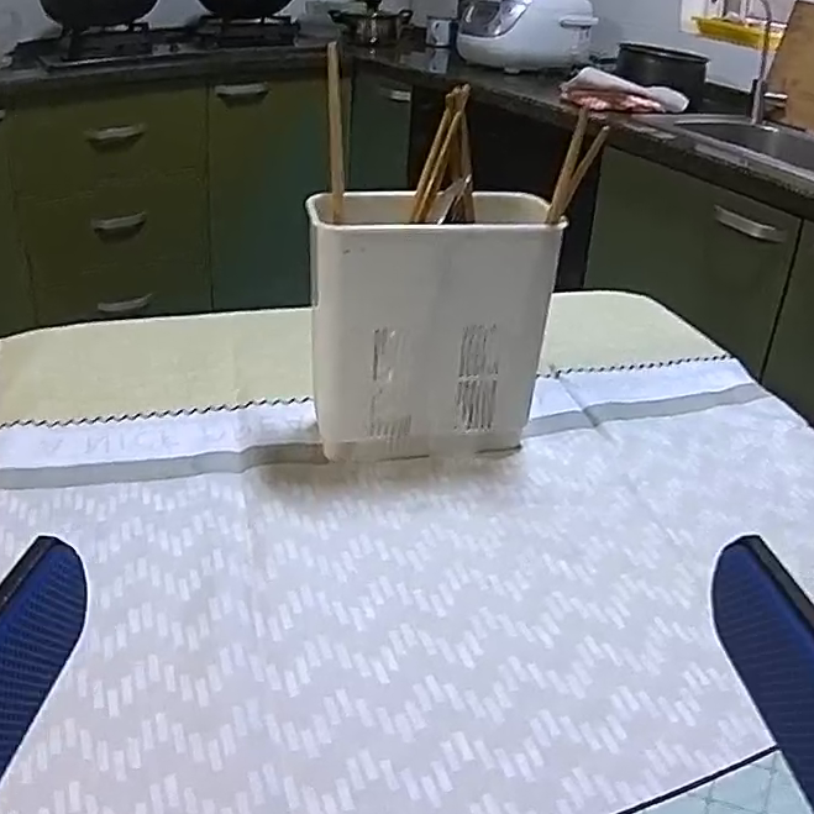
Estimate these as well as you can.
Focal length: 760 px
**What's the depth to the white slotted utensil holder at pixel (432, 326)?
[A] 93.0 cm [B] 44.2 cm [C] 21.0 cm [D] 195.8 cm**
[B] 44.2 cm

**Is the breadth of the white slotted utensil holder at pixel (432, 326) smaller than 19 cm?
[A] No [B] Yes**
[B] Yes

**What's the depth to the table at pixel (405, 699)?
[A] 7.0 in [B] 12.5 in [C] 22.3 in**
[B] 12.5 in

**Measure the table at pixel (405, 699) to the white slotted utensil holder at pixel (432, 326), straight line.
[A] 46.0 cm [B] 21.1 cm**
[B] 21.1 cm

